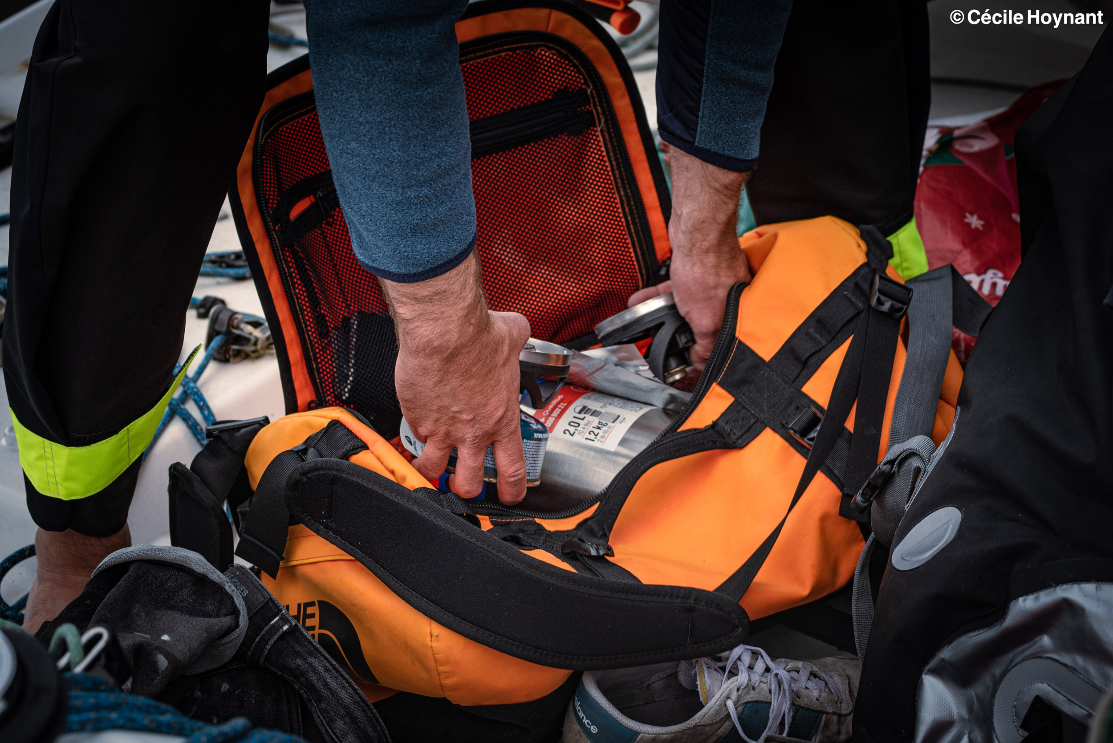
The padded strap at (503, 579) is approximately 0.071 meters in width.
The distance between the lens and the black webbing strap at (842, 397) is 0.799 meters.
